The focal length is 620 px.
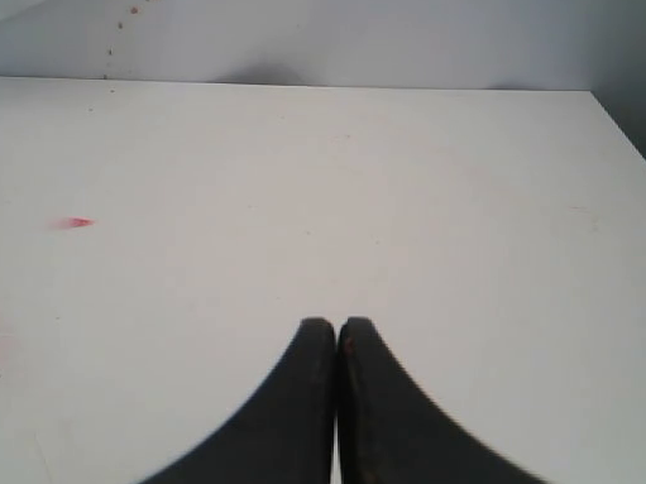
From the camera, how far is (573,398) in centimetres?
34.2

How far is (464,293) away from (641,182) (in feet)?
0.774

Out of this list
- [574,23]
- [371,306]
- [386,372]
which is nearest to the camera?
[386,372]

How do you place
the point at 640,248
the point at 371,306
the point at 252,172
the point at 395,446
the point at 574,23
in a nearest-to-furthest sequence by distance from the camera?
the point at 395,446
the point at 371,306
the point at 640,248
the point at 252,172
the point at 574,23

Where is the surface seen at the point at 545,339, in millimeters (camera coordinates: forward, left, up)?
(379, -134, -59)

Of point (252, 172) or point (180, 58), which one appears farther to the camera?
point (180, 58)

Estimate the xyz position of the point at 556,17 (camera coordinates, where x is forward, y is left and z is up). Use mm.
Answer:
(662, -250, 241)

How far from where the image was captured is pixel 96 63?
28.24 inches

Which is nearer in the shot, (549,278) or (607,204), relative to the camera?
(549,278)

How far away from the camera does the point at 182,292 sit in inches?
16.25

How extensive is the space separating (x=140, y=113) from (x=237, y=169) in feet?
0.553

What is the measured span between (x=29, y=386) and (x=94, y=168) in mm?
252

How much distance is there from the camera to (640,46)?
67.4 centimetres

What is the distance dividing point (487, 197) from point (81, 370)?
13.13 inches

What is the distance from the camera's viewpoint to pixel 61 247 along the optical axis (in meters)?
0.452

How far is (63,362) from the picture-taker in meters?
0.362

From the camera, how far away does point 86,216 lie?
487 millimetres

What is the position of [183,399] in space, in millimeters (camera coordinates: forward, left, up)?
(340, 75, -85)

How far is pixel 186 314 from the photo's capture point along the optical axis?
1.298ft

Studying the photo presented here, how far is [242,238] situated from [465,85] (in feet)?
1.253

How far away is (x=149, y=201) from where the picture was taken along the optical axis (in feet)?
1.657

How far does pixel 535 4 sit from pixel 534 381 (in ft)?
1.510
